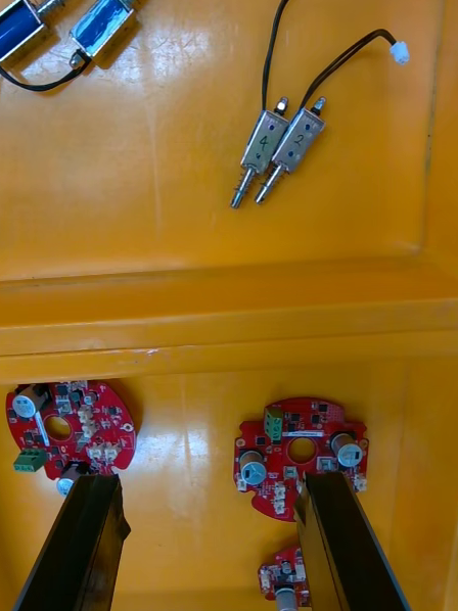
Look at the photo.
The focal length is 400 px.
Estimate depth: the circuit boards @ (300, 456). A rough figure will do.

About 28 cm from the camera.

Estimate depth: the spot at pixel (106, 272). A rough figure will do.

About 24 cm from the camera.

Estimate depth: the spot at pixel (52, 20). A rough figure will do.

About 19 cm from the camera.

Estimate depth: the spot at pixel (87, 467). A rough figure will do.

About 27 cm from the camera.

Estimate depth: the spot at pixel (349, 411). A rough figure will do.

About 27 cm from the camera.

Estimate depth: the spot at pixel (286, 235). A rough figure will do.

About 23 cm from the camera.

